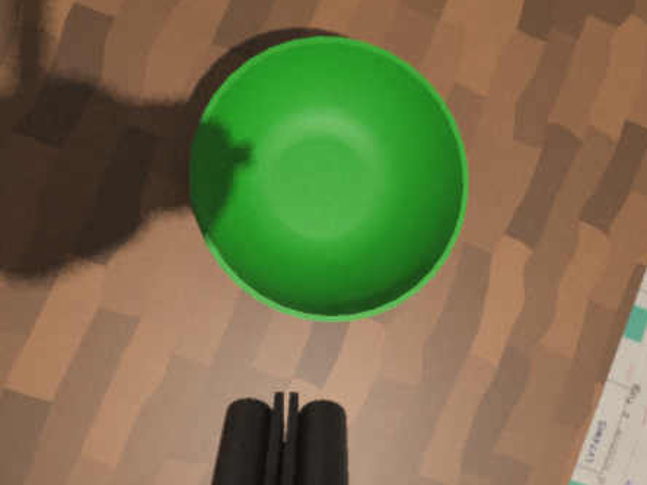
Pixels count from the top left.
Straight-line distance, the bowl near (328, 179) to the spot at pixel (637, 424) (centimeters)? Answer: 121.6
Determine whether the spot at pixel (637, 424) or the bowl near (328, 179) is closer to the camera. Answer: bowl near (328, 179)
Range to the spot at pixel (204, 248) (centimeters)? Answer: 31.5
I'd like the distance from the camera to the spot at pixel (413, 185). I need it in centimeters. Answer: 32.3
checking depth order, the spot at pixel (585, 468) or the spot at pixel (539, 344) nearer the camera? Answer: spot at pixel (539, 344)
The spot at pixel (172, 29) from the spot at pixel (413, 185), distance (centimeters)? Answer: 15.5
